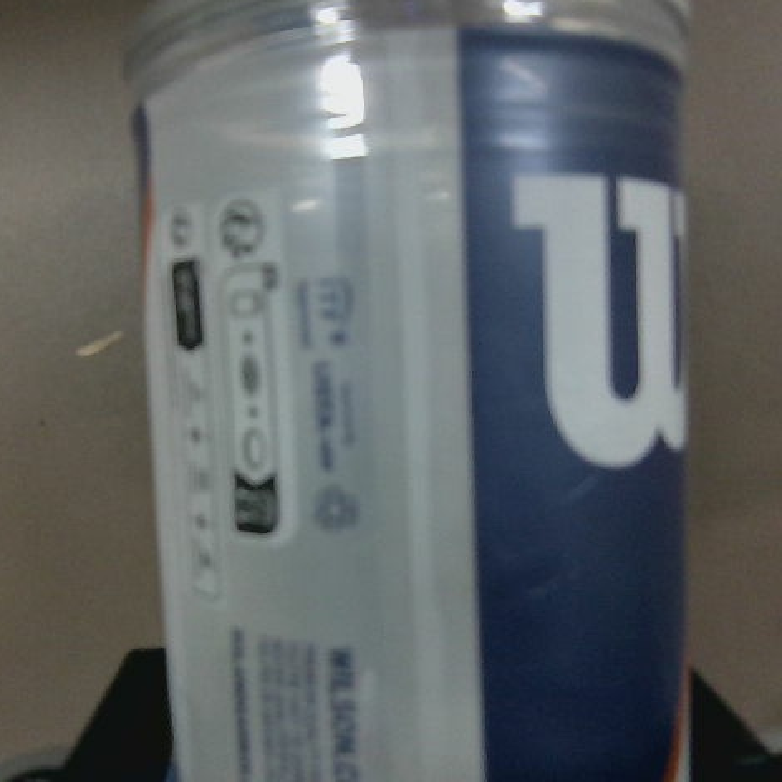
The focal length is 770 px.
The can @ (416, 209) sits 11.4 cm from the gripper's fingertips.
